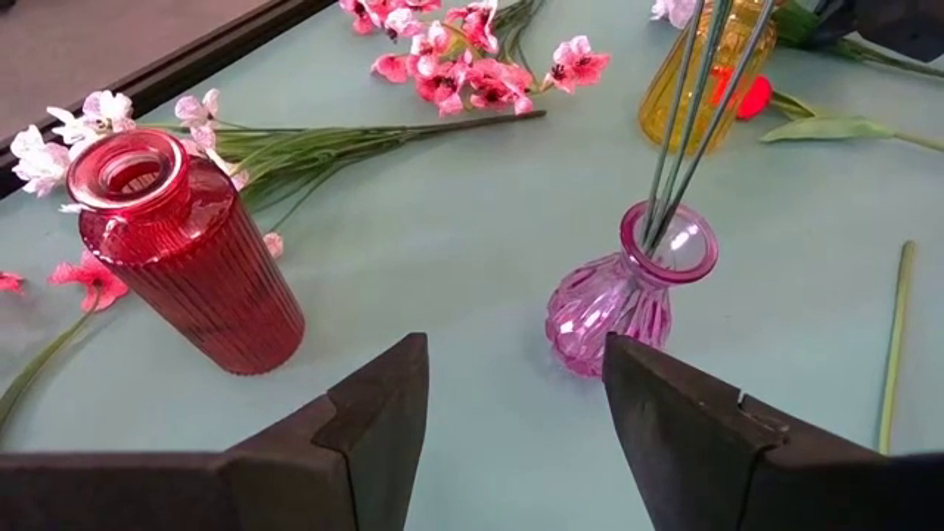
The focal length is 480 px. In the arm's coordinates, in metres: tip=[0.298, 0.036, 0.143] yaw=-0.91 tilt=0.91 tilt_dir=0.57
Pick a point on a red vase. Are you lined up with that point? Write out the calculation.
Red vase: at (179, 244)
Spot straight below the gripper: (464, 467)
Error right in the picture ≈ -0.107 m
Error up in the picture ≈ 0.051 m
Picture right, in the arm's axes = (cos(yaw), sin(yaw)) = (cos(-0.91), sin(-0.91)) = (0.614, -0.790)
Picture up, in the arm's axes = (-sin(yaw), cos(yaw)) = (0.790, 0.614)
Move = error right × picture right + error up × picture up = -0.107 × (0.614, -0.790) + 0.051 × (0.790, 0.614) = (-0.025, 0.116) m
Target = tip + move = (0.298, 0.036) + (-0.025, 0.116) = (0.273, 0.152) m
Length of the move = √((-0.025)² + 0.116²) = 0.119 m
Lined up (within 0.02 m)? 0.119 ≥ 0.02, so no
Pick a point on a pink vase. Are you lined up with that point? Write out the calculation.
Pink vase: at (634, 288)
Spot straight below the gripper: (464, 467)
Error right in the picture ≈ 0.062 m
Error up in the picture ≈ 0.055 m
Picture right, in the arm's axes = (cos(yaw), sin(yaw)) = (cos(-0.91), sin(-0.91)) = (0.614, -0.790)
Picture up, in the arm's axes = (-sin(yaw), cos(yaw)) = (0.790, 0.614)
Move = error right × picture right + error up × picture up = 0.062 × (0.614, -0.790) + 0.055 × (0.790, 0.614) = (0.082, -0.015) m
Target = tip + move = (0.298, 0.036) + (0.082, -0.015) = (0.380, 0.021) m
Length of the move = √(0.082² + (-0.015)²) = 0.083 m
Lined up (within 0.02 m)? 0.083 ≥ 0.02, so no
